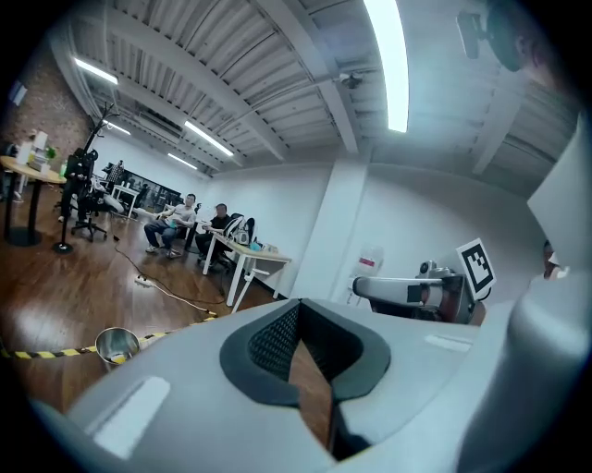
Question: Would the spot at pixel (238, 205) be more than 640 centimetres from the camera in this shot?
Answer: No

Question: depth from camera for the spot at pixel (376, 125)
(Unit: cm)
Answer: 160.8 centimetres.

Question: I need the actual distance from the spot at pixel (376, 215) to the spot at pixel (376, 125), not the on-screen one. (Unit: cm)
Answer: I'd say 138.0 centimetres.

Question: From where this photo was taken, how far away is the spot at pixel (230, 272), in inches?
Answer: Its depth is about 104.3 inches.

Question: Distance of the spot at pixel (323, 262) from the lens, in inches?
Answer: Roughly 73.6 inches.

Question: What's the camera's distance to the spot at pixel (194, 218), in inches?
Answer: Depth: 90.1 inches.

